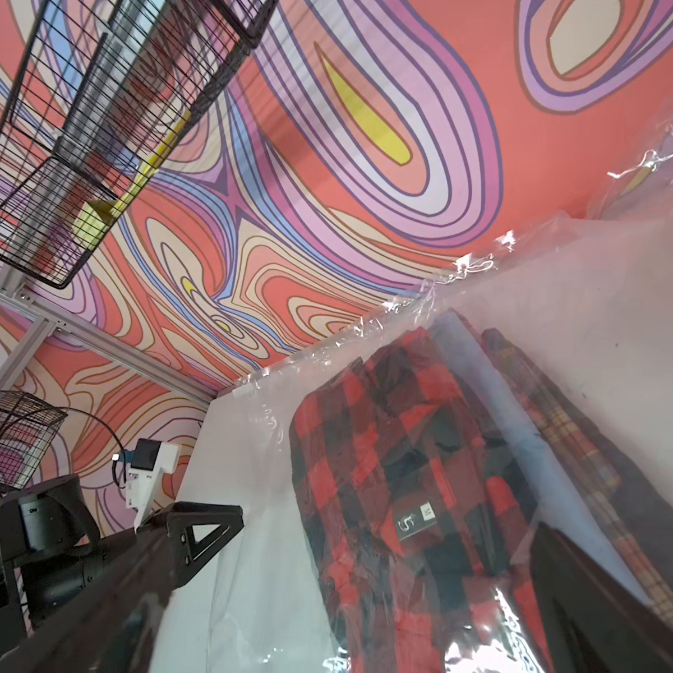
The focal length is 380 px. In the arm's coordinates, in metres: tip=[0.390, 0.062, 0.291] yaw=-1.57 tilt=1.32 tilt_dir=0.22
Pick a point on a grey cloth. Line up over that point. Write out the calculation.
Grey cloth: pixel (561, 506)
Going straight down, the gripper lands at: (630, 665)
Error right in the picture ≈ 0.004 m
Error up in the picture ≈ 0.076 m
Picture right, in the arm's axes = (cos(yaw), sin(yaw)) = (cos(-1.57), sin(-1.57)) = (0.001, -1.000)
Picture up, in the arm's axes = (-sin(yaw), cos(yaw)) = (1.000, 0.001)
Move = error right × picture right + error up × picture up = 0.004 × (0.001, -1.000) + 0.076 × (1.000, 0.001) = (0.076, -0.004) m
Target = tip + move = (0.390, 0.062) + (0.076, -0.004) = (0.466, 0.058) m
Distance to move = √(0.076² + (-0.004)²) = 0.076 m
Lined up already (within 0.02 m)? 0.076 ≥ 0.02, so no
